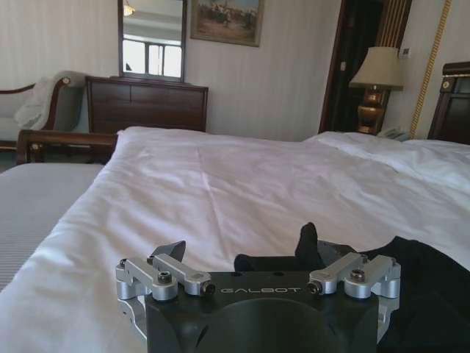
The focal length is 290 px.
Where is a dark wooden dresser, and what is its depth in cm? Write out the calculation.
Location: (121, 103)
Opposite edges: (88, 104), (206, 104)
Size in the image = 206 - 88 = 118 px
Real size ~ 112.9 cm
Distance = focal length * real size / size in the image = 290 * 112.9 / 118 = 277.5 cm
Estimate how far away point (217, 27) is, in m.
3.191
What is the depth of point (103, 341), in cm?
27.9
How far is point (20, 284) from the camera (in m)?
0.348
